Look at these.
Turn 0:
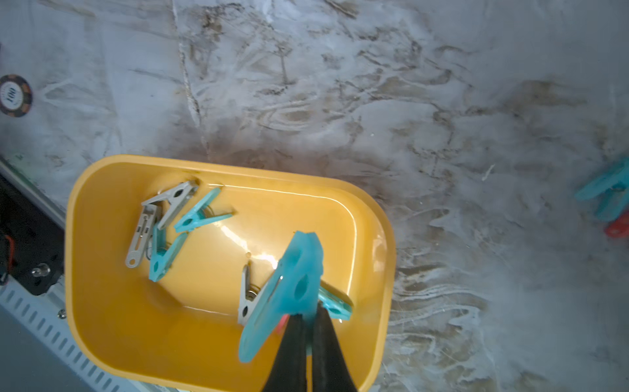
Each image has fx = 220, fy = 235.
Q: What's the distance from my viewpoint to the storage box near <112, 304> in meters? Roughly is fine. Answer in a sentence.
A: The camera's distance to the storage box near <112, 304> comes out to 0.20 m.
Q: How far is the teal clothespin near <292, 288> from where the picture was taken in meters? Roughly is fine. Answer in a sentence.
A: Measured from the camera, the teal clothespin near <292, 288> is 0.09 m away.
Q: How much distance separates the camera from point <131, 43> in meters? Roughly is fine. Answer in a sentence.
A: Measured from the camera, point <131, 43> is 0.22 m away.
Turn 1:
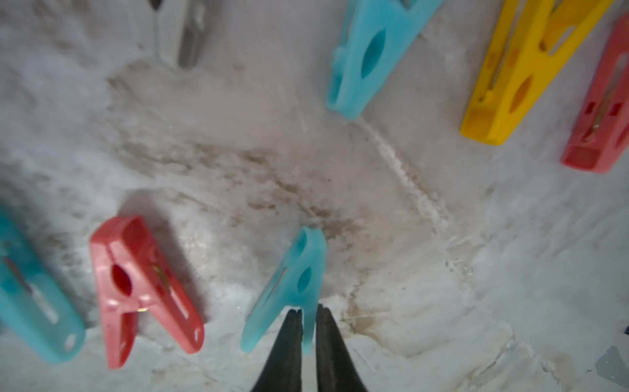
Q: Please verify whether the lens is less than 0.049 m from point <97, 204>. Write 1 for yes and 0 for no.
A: 0
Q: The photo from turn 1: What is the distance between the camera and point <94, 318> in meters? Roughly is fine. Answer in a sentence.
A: The distance between the lens and point <94, 318> is 0.08 m.
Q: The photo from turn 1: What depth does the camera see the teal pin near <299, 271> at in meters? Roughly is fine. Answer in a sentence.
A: The teal pin near <299, 271> has a depth from the camera of 0.08 m.
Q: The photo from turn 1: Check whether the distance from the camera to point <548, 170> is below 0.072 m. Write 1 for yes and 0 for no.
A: 0
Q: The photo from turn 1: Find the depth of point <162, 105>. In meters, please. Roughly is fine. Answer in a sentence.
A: From where the picture was taken, point <162, 105> is about 0.06 m away.
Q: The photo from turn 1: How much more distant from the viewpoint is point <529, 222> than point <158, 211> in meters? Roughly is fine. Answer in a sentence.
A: Compared with point <158, 211>, point <529, 222> is farther from the lens by 0.04 m.
